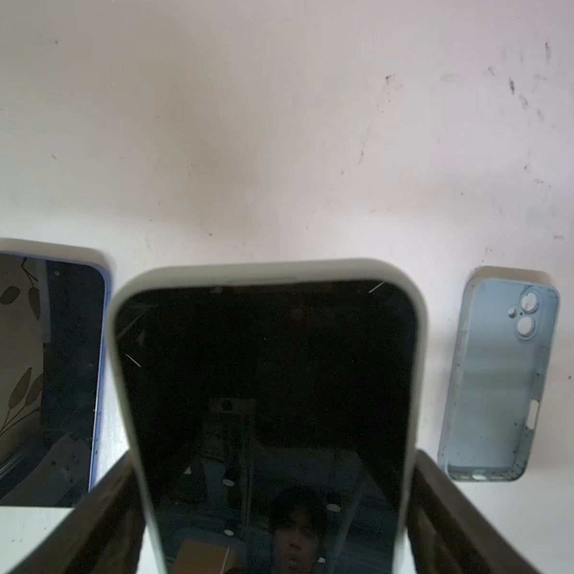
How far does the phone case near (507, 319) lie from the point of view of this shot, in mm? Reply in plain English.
The phone case near (507, 319) appears at a camera distance of 246 mm.
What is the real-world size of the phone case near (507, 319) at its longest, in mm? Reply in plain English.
The length of the phone case near (507, 319) is about 152 mm.
